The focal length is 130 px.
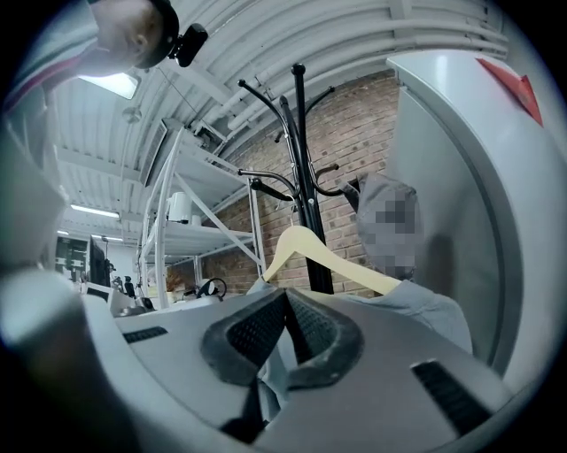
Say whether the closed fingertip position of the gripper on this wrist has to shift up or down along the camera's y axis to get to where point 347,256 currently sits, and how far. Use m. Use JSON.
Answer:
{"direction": "down", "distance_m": 0.117}

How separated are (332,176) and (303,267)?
0.594 m

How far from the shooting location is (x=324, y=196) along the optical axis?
31.08 inches

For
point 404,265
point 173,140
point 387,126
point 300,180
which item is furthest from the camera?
point 173,140

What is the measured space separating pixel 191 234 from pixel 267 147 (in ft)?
3.175

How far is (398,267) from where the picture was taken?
0.160 metres

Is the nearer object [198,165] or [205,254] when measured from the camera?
[198,165]

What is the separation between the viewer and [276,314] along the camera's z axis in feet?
0.294

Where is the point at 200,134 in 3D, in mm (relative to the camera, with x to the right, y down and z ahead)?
(-895, -960, 1122)

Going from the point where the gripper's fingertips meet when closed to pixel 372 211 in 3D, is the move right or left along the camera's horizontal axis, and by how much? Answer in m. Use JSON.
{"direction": "right", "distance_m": 0.144}

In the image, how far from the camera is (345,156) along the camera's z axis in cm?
74.3

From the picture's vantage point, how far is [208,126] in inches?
40.43

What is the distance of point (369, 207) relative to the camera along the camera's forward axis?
0.631ft

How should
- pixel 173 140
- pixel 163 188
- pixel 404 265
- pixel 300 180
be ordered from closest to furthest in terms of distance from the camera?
pixel 404 265 → pixel 300 180 → pixel 163 188 → pixel 173 140

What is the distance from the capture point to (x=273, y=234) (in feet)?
3.117

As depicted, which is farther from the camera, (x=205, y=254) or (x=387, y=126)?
(x=205, y=254)

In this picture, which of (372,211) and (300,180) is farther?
(300,180)

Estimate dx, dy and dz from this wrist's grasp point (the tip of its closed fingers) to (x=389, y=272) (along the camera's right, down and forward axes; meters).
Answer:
(0.163, 0.019, 0.057)

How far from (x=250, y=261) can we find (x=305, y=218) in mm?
855

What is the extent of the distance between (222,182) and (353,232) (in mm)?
966

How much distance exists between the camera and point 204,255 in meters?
1.366

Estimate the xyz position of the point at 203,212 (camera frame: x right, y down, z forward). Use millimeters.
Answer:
(-898, -135, 1336)

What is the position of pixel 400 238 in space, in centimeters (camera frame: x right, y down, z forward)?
(17.8, 2.1, 16.9)

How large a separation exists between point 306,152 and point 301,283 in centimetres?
73.6

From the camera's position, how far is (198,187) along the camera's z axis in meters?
0.923

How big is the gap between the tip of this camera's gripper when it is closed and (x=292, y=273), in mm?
766

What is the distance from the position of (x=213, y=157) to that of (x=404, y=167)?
38.38 inches
